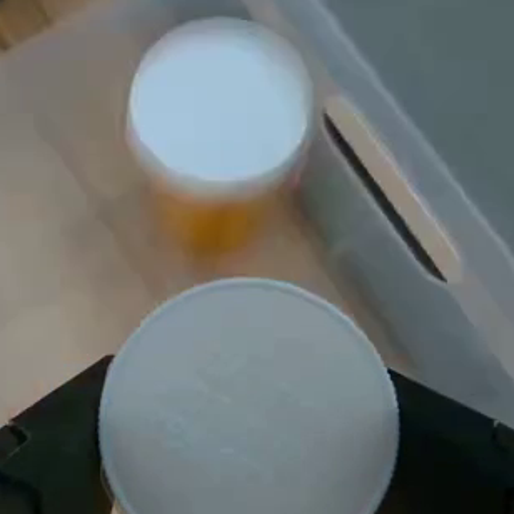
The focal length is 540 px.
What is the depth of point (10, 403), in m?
0.189
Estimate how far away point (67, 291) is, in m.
0.196
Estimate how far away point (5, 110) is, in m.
0.211
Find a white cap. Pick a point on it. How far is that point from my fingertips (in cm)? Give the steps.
Where the fingertips would meet: at (245, 376), depth ≈ 10.9 cm
White cap: at (247, 431), depth ≈ 7.9 cm
Ahead = object depth − fingertip depth = 7.9 − 10.9 = -3.0 cm
Right of the fingertips ≈ -0.2 cm
Down from the fingertips ≈ 0.3 cm
Total distance = √(ahead² + right² + down²) = √((-3.0)² + (-0.2)² + 0.3²) = 3.0 cm
